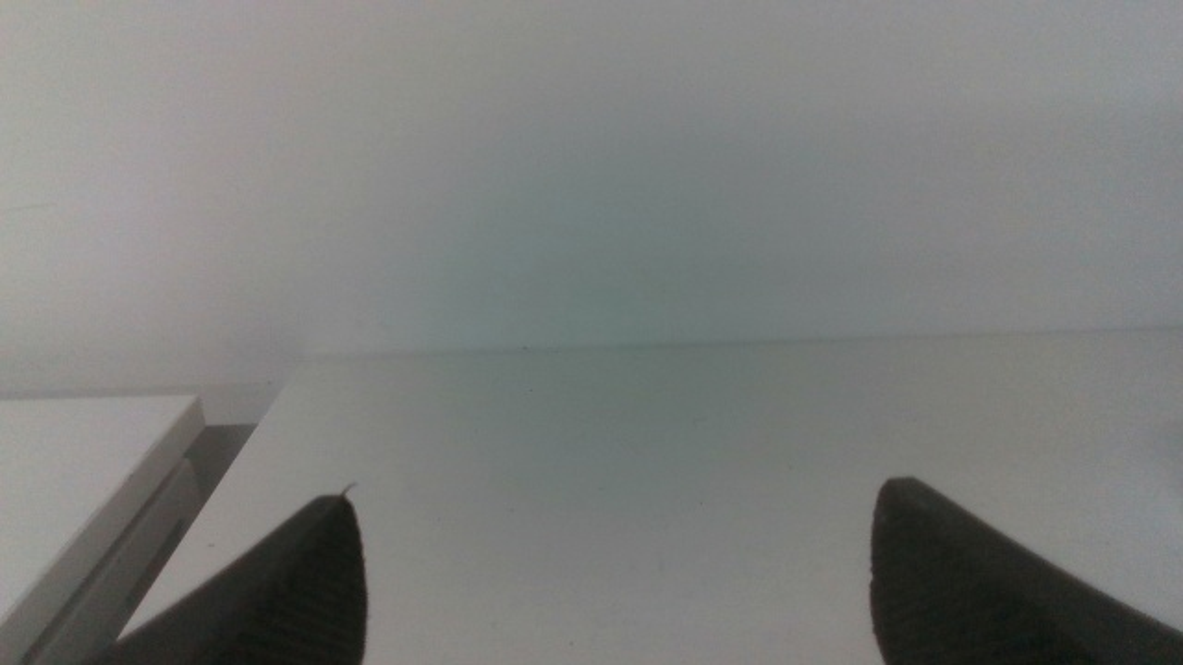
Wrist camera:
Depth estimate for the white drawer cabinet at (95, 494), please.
491 millimeters
